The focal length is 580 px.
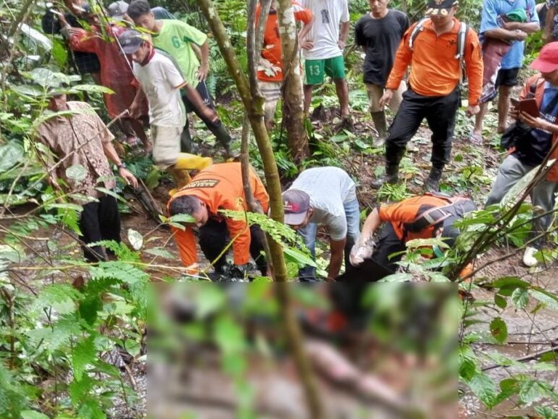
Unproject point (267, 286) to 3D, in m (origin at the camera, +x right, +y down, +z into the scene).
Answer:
(-0.01, 0.08, 0.60)

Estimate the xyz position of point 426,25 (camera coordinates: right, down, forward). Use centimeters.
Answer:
(142, -176, 550)

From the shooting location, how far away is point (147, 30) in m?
2.81

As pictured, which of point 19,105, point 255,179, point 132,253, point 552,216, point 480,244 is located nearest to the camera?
point 132,253

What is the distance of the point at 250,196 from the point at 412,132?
4433 millimetres

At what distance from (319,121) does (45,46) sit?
194 inches

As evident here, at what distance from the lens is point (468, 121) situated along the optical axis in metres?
8.10

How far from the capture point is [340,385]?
55cm

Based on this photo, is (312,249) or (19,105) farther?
(312,249)

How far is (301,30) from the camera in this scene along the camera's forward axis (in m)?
6.06

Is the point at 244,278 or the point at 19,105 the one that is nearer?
the point at 19,105

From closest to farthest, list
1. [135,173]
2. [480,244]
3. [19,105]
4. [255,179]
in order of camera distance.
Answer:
1. [480,244]
2. [19,105]
3. [255,179]
4. [135,173]

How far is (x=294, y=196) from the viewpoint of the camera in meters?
4.08

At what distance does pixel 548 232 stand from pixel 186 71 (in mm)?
4112

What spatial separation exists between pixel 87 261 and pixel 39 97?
1.57 meters

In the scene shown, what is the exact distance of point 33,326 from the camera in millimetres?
2645

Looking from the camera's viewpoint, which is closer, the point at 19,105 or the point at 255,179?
the point at 19,105

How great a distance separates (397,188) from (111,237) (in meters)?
3.04

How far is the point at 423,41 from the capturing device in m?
5.53

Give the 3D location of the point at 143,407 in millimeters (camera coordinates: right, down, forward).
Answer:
(-687, 1005, 2940)

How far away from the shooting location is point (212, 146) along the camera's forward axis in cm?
694

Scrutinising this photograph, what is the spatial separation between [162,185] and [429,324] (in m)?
6.02

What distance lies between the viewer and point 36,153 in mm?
2572
